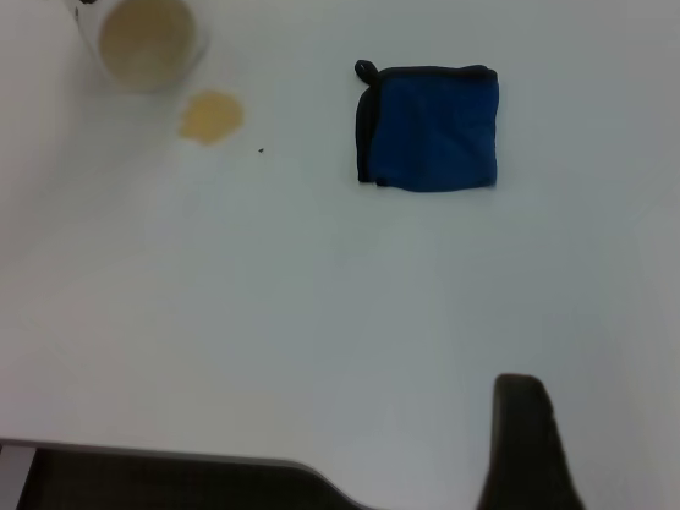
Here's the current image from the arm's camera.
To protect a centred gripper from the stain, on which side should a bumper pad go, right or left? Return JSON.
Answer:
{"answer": "left"}
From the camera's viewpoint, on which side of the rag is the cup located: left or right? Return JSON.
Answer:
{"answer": "left"}
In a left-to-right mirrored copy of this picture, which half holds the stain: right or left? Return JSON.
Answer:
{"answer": "right"}
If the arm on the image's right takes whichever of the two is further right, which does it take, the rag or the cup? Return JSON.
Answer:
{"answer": "the rag"}
